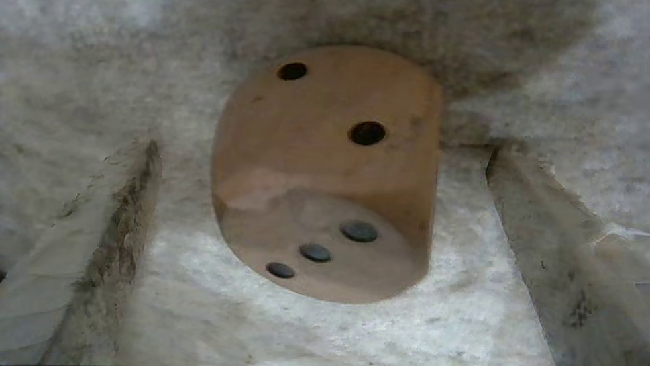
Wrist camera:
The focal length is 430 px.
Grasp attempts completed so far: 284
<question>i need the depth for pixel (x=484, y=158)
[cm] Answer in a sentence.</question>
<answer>Pixel (x=484, y=158) lies at roughly 13.1 centimetres from the camera.</answer>
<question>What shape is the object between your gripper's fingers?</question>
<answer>A cube with rounded corners</answer>
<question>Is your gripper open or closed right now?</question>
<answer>Open</answer>
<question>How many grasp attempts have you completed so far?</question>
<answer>284 grasp attempts</answer>
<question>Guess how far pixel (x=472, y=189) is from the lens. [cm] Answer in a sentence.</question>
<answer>The range from the camera to pixel (x=472, y=189) is 14.1 centimetres.</answer>
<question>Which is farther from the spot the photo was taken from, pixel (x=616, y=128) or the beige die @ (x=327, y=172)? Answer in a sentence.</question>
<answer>For pixel (x=616, y=128) versus the beige die @ (x=327, y=172), the deeper object is pixel (x=616, y=128).</answer>
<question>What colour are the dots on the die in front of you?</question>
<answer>The dots are dark, close to black.</answer>
